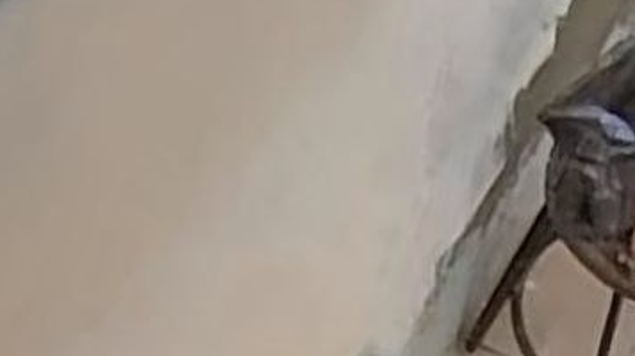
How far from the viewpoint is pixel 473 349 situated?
1.831m

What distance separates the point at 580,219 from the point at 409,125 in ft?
0.779

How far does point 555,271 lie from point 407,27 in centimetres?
73.1

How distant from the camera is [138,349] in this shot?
3.392 ft

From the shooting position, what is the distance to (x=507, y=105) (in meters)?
1.510

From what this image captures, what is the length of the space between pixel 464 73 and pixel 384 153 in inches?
5.68

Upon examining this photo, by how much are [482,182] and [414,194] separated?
0.214m

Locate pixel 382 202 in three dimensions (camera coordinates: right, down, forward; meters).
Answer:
(0.064, 0.024, 1.295)

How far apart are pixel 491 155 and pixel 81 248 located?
707mm

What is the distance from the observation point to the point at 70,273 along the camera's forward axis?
93.0 centimetres

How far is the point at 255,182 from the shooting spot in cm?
109.0

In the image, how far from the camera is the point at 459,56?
4.236 ft

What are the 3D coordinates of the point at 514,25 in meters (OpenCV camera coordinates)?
(0.213, -0.164, 1.437)

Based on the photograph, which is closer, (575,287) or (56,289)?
(56,289)

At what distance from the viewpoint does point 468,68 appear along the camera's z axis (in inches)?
52.25

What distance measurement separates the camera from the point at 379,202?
1292 mm

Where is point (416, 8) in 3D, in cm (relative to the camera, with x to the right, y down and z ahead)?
(8.5, -14.5, 113.8)

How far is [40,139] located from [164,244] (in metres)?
0.241

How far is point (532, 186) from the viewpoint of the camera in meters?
1.742
